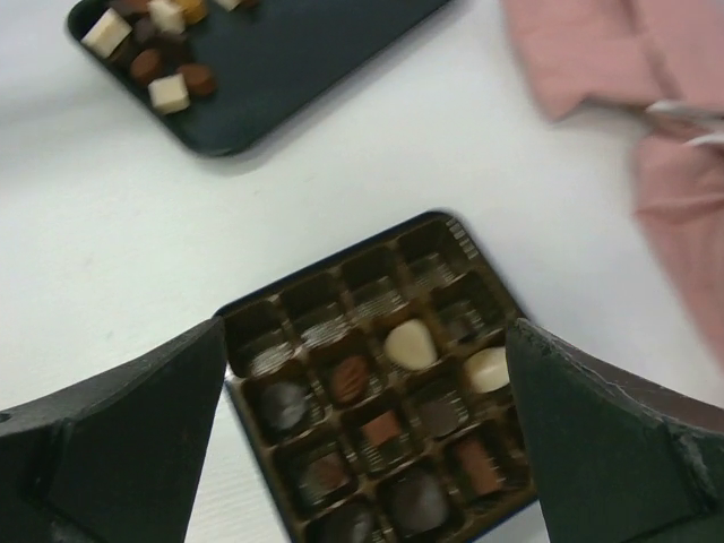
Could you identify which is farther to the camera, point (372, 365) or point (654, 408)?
point (372, 365)

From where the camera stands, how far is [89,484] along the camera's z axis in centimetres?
7.7

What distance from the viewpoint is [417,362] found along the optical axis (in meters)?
0.32

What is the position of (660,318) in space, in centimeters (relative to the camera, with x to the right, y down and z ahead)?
(22.2, 3.5, 35.9)

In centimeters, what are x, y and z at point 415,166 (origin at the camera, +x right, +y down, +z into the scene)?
(4.6, -8.9, 41.4)

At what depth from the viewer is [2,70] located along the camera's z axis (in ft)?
1.50

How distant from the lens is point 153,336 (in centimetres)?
35.2

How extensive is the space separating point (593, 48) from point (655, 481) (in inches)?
17.18

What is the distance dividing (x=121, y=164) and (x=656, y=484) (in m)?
0.44

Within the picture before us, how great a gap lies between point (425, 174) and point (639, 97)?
182mm

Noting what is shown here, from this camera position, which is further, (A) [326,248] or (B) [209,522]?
(A) [326,248]

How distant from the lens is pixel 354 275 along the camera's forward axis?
340 millimetres

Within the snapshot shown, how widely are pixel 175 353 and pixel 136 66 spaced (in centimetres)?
41.7

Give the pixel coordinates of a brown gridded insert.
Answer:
(329,324)

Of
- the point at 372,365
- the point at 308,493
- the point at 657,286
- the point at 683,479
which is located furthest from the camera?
the point at 657,286

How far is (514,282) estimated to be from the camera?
1.216 ft

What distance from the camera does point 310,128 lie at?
43.0 centimetres

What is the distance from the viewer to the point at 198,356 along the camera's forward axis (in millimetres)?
123
